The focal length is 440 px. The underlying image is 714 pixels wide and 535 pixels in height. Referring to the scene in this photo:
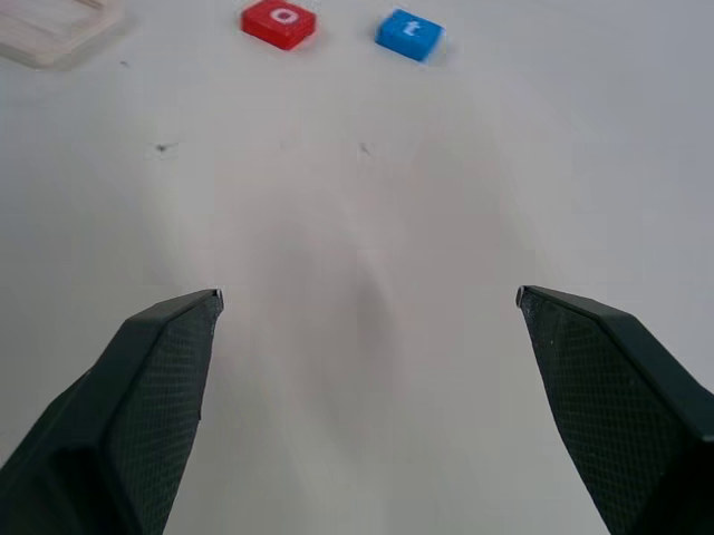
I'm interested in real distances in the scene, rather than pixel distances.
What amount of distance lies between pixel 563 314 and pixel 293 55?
0.228m

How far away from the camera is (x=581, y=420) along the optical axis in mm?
77

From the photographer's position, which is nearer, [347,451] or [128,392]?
[128,392]

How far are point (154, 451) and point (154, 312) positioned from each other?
26 millimetres

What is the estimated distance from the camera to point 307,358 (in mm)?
153

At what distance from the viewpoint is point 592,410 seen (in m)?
0.073

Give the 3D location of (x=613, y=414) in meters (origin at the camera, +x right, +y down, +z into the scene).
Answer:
(0.041, 0.023, 0.068)

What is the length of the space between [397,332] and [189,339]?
3.69 inches

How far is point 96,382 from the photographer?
0.201 ft

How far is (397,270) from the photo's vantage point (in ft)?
0.587

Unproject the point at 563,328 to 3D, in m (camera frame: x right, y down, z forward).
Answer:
(0.041, 0.012, 0.084)

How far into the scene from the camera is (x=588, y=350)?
0.075 metres

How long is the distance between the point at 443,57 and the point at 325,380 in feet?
0.722

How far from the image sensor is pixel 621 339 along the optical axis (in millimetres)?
69

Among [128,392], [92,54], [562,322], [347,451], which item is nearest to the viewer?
[128,392]

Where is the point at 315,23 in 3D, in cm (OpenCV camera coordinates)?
(-2.2, -14.8, 26.5)

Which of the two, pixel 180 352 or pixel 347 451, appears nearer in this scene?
pixel 180 352

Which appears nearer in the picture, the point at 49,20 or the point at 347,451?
the point at 347,451

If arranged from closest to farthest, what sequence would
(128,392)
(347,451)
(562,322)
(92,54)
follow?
1. (128,392)
2. (562,322)
3. (347,451)
4. (92,54)

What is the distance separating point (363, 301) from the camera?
169mm

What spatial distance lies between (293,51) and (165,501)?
24.7cm

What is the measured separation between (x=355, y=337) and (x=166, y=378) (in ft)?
0.309

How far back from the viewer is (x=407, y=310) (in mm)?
169
